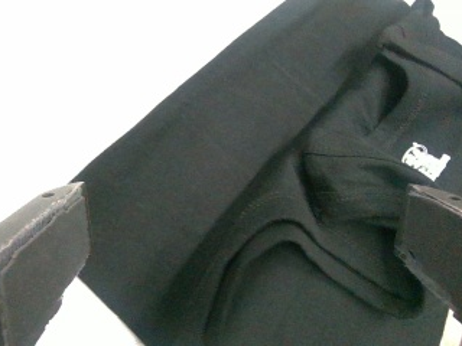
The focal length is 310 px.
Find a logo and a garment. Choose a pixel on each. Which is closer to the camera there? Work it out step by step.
Logo: pixel (426, 159), depth ≈ 20.7 cm
Garment: pixel (285, 188), depth ≈ 15.8 cm
Compare the depths: 15.8 < 20.7
Closer to the camera: garment
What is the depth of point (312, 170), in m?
0.16
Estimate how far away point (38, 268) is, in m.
0.07
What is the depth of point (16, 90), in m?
0.17
